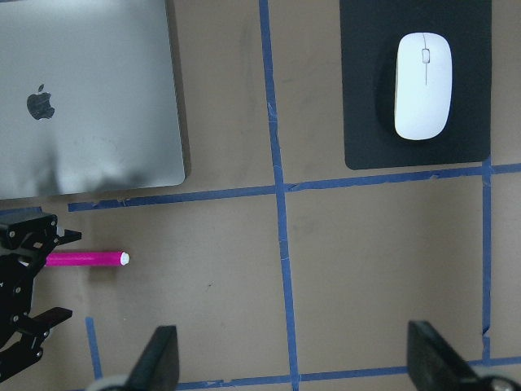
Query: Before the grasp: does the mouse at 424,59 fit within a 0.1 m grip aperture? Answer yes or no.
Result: yes
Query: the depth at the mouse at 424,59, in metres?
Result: 0.394 m
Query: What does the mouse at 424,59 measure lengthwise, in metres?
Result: 0.111 m
